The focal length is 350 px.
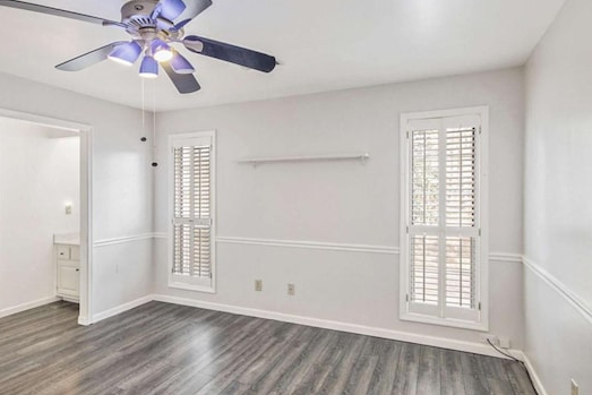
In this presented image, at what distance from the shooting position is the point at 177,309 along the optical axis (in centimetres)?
432

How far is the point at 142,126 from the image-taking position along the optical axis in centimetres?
455

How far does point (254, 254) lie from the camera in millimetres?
4148

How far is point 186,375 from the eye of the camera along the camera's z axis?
2.75 m

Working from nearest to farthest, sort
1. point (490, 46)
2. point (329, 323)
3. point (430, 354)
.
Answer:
point (490, 46)
point (430, 354)
point (329, 323)

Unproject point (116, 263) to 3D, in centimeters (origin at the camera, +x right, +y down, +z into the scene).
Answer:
(-221, 81, 417)

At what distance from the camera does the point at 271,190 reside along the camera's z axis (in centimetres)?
406

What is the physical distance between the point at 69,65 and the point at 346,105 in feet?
8.28

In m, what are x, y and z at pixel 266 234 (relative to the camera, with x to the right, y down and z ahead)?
(-0.35, 0.44, 4.09)

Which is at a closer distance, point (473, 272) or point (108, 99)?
point (473, 272)

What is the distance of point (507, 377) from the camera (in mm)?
2789

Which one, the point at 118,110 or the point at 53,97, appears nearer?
the point at 53,97

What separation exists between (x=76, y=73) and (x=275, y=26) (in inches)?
80.7

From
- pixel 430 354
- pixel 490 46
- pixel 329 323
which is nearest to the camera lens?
pixel 490 46

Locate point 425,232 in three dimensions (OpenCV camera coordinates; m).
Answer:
(1.24, 0.34, 3.38)

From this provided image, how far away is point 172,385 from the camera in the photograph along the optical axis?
2.59m

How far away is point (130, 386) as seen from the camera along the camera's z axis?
2.57m

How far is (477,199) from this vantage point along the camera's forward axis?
10.6ft

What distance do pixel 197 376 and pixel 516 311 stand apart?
2.78m

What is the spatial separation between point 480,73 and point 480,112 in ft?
1.18

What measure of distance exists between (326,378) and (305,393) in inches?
10.6

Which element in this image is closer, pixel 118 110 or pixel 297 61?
pixel 297 61

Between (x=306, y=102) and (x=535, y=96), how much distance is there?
209 centimetres
